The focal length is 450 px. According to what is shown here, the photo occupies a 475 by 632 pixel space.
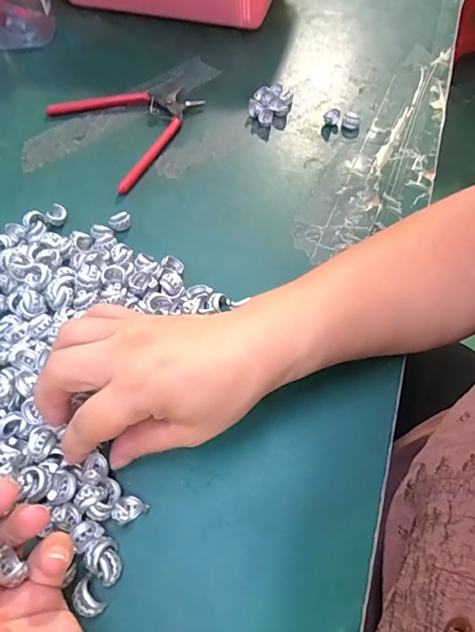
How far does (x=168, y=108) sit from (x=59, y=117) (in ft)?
0.352

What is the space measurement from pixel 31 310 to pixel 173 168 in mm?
184

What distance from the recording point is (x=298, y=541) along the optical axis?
9.82 inches

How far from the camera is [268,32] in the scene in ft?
1.702

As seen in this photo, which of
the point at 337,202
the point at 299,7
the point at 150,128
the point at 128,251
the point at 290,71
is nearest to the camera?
the point at 128,251

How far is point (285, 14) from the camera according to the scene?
1.816ft

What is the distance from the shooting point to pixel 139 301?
316 millimetres

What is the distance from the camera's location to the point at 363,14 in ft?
1.827

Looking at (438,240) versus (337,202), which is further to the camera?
(337,202)

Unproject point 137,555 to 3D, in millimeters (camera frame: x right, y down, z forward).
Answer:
(-55, 131, 247)

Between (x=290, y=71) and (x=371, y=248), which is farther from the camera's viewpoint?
(x=290, y=71)

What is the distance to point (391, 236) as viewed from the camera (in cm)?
29.9

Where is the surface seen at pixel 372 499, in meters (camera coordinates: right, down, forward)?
(0.077, 0.105, 0.259)

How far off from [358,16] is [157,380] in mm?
557

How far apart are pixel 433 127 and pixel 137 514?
0.430 metres

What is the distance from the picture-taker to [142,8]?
520 millimetres

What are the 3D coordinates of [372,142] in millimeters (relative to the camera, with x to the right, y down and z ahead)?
(128, -165, 428)

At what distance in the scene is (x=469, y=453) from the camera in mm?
203

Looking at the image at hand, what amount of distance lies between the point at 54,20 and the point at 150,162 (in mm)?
255

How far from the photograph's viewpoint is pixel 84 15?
53.4 cm

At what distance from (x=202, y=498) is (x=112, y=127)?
13.76 inches

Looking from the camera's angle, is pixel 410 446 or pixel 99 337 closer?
pixel 99 337

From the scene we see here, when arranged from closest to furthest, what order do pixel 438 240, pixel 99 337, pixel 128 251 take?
pixel 99 337, pixel 438 240, pixel 128 251
